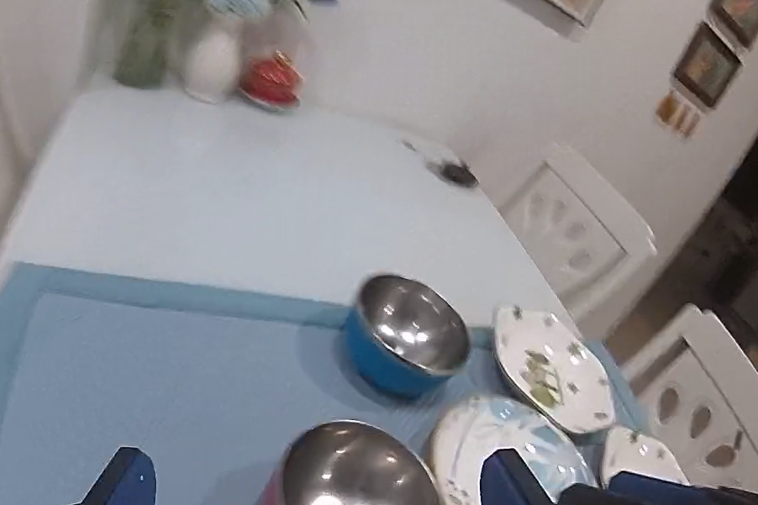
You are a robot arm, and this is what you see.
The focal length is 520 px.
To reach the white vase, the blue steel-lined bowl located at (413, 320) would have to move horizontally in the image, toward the left.
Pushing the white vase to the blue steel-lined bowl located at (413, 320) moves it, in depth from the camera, closer
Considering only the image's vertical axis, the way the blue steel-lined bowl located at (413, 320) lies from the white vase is down.
